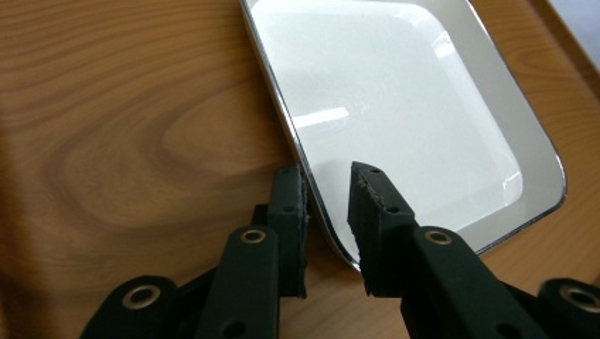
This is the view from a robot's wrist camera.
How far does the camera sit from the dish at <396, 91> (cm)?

16.6

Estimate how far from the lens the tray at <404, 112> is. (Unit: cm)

16.3

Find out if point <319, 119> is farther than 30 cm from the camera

no

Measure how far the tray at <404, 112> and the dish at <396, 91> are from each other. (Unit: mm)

13

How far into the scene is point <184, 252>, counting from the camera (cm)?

10.2

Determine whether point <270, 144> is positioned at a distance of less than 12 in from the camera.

yes

